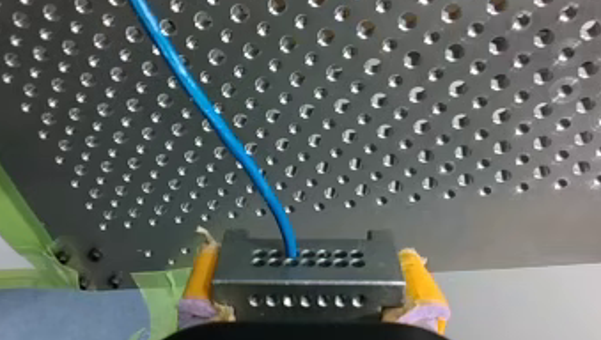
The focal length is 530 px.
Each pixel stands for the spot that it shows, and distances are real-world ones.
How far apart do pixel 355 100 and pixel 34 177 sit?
0.744 feet

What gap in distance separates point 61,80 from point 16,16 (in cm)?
4.0

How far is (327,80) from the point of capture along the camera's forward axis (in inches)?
11.13

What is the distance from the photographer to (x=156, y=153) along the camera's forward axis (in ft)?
1.091

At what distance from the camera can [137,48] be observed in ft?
0.949

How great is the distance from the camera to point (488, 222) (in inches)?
12.79

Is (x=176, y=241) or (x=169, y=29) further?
(x=176, y=241)

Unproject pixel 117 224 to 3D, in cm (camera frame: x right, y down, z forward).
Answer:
(-12.9, 3.8, 37.8)

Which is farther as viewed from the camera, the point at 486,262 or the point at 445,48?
the point at 486,262

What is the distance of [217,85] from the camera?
295 millimetres

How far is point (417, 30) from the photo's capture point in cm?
25.9

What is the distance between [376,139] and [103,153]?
0.172 m

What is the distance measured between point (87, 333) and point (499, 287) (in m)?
0.431

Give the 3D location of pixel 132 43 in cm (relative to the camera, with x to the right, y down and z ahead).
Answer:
(-9.0, -6.7, 28.8)

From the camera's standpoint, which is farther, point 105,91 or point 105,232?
point 105,232

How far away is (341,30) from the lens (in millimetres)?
265

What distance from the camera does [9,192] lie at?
37.7 cm

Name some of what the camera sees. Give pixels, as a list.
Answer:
- connector (305, 266)
